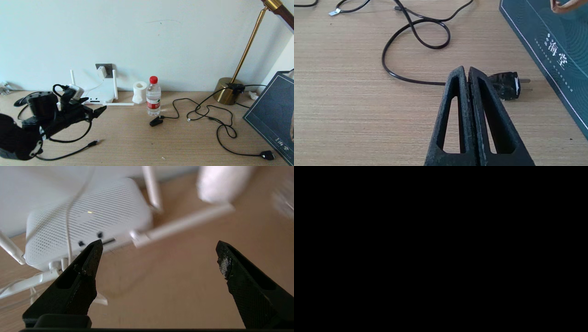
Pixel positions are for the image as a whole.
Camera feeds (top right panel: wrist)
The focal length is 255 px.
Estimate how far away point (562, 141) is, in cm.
25.8
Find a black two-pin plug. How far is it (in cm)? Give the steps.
Location: (507, 84)
Edges: (507, 72), (512, 99)
Span in pixels = √((512 − 507)² + (99 − 72)²) = 27 px
Real span ≈ 3.1 cm
Distance = focal length × real span / span in pixels = 255 × 3.1 / 27 = 29.3 cm
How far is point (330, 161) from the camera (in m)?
0.240
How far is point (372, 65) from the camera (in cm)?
33.2
